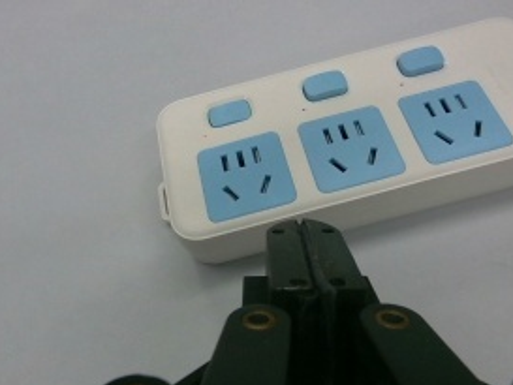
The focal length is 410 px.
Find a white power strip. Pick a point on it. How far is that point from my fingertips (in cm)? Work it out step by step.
Where the fingertips would meet: at (301, 252), depth ≈ 11.4 cm
White power strip: at (440, 117), depth ≈ 16.0 cm
Ahead = object depth − fingertip depth = 16.0 − 11.4 = 4.6 cm
Right of the fingertips ≈ 5.9 cm
Down from the fingertips ≈ -5.0 cm
Total distance = √(ahead² + right² + down²) = √(4.6² + 5.9² + (-5.0)²) = 9.0 cm
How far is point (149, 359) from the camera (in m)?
0.16
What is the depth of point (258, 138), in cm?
16.6
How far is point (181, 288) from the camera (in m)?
0.17
